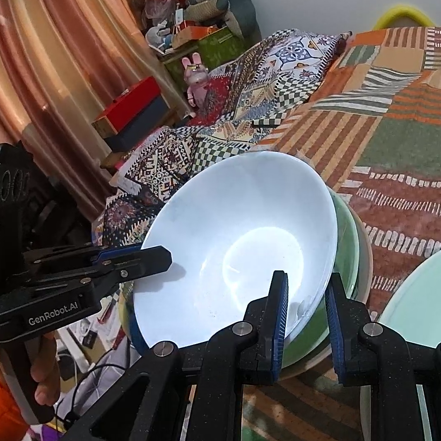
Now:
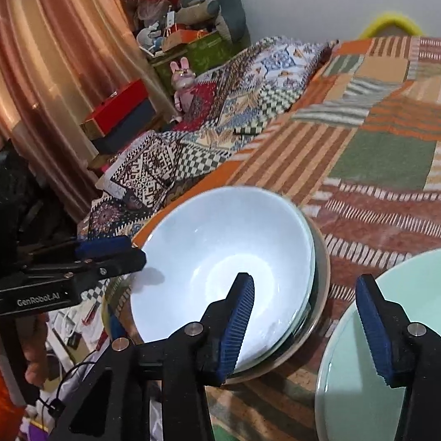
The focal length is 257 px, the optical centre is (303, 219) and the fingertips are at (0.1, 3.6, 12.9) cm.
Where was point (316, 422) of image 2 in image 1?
[362, 422]
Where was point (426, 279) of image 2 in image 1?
out of view
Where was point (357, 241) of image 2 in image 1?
[392, 229]
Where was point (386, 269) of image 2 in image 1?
[425, 257]
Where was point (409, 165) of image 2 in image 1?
[437, 152]
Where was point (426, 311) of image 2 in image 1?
out of view
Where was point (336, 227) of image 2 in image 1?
[370, 215]
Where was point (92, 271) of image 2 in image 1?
[112, 274]
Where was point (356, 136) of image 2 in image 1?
[382, 124]
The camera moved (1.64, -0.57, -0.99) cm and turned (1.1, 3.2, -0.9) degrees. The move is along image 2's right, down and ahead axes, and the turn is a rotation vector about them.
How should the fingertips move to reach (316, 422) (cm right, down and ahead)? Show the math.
In image 1: (362, 422)
Lens distortion: too large to triangulate
Estimated depth ≈ 11.4 cm
Right of the camera ≈ 0.8 cm
Down from the camera ≈ 11.9 cm
From the fingertips = (right, down, depth) - fingertips = (0.8, 11.9, 11.4) - (0.1, 3.6, 12.9) = (0.7, 8.3, -1.5) cm
Is that point where the fingertips would close? no
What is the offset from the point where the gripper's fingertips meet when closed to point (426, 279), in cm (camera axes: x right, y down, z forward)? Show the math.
In image 1: out of view, so can't triangulate
Estimated depth ≈ 16.2 cm
Right of the camera ≈ 8.7 cm
Down from the camera ≈ 4.3 cm
From the fingertips = (right, down, depth) - fingertips = (8.7, 4.3, 16.2) - (0.1, 3.6, 12.9) = (8.6, 0.7, 3.3) cm
Is that point where the fingertips would close? no
